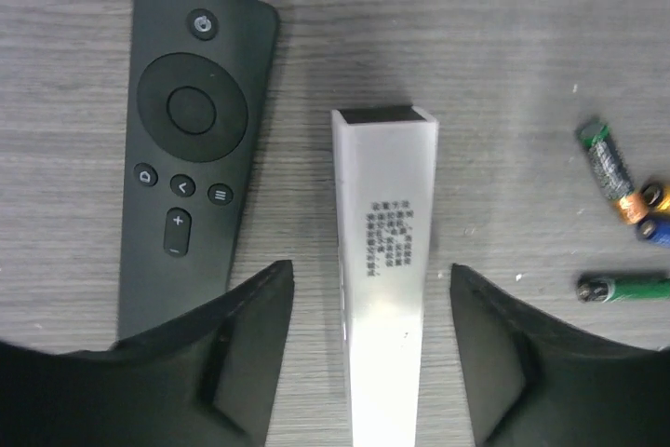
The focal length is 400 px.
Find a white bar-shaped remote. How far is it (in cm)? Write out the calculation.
Pixel: (384, 270)
Edge pixels: (341, 279), (425, 275)
Apparent span = √((425 - 341)² + (279 - 275)²) = 84 px
True span ≈ 2.9 cm
Depth = focal length × true span / apparent span = 400 × 2.9 / 84 = 13.8 cm
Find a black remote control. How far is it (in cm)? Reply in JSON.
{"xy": [192, 158], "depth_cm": 12.7}
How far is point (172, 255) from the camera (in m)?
0.143
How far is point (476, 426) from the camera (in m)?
0.112
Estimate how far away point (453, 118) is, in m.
0.140
